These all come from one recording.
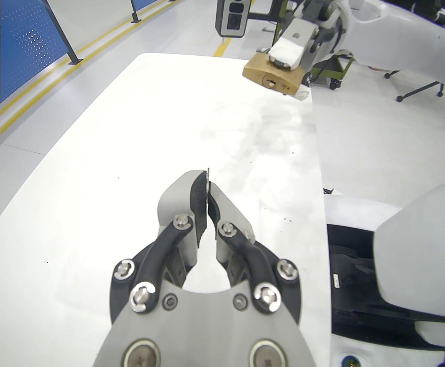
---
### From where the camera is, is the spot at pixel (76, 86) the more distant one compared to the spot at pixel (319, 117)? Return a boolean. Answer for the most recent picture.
True

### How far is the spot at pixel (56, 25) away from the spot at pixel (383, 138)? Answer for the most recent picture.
3.24m

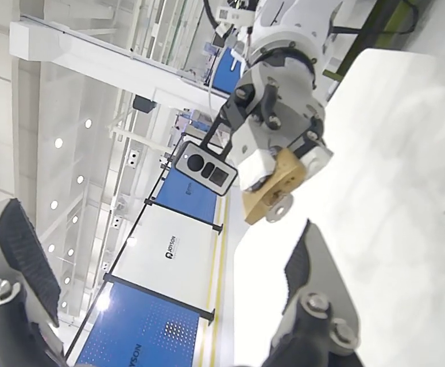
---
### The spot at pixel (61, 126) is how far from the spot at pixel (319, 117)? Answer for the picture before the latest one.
2.12m

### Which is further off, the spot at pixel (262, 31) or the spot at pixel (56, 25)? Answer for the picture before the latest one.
I think the spot at pixel (262, 31).

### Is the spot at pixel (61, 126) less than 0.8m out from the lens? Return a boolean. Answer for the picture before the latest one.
False

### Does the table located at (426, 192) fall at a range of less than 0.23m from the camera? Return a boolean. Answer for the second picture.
False

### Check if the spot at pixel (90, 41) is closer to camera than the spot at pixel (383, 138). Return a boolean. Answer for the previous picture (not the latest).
False

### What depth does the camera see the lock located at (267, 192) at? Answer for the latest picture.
Maybe 0.17m.

